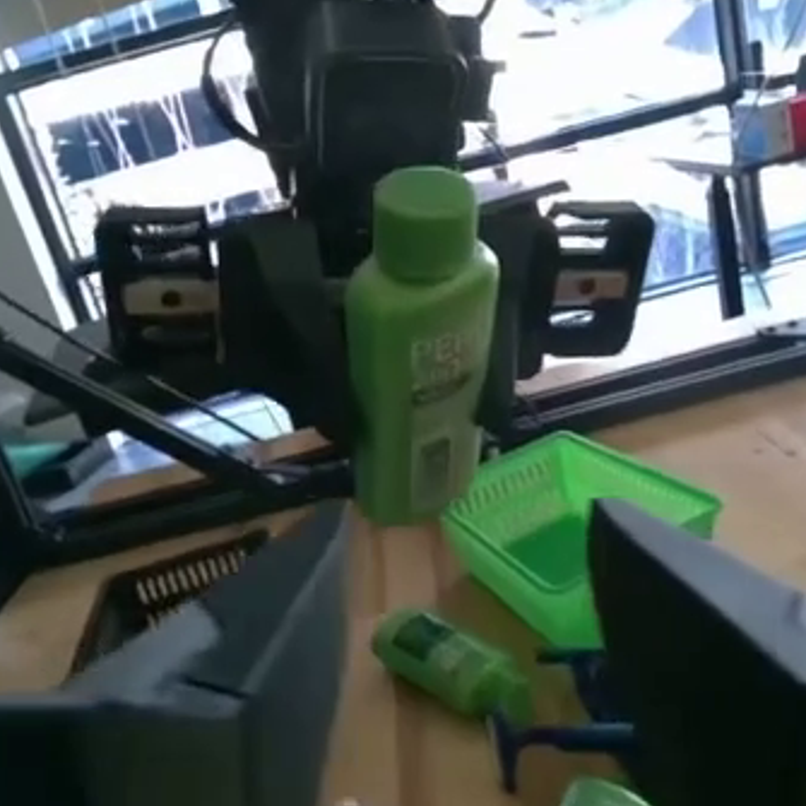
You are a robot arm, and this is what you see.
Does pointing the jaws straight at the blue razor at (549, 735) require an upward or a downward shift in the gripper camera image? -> down
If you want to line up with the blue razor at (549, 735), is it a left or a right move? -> right
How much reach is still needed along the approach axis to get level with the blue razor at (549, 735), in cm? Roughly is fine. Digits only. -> 16
